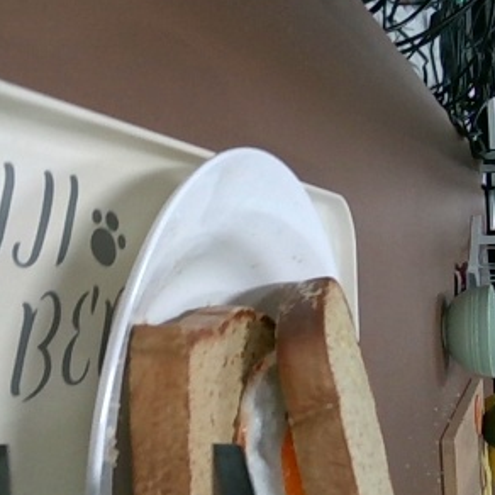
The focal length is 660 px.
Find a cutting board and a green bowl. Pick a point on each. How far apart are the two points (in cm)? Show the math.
Cutting board: pixel (468, 485), depth ≈ 87.4 cm
Green bowl: pixel (472, 339), depth ≈ 81.8 cm
Difference in the image plane ≈ 20.7 cm
Depth difference = 87.4 − 81.8 = 5.6 cm
Straight-line distance = √(difference in the image plane² + depth difference²) = √(20.7² + 5.6²) = 21.4 cm
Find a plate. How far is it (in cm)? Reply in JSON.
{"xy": [238, 231], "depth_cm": 27.2}
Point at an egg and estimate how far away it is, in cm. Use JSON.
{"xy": [265, 434], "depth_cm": 24.7}
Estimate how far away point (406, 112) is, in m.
0.716
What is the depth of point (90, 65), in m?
0.228
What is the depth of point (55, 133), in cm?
20.5
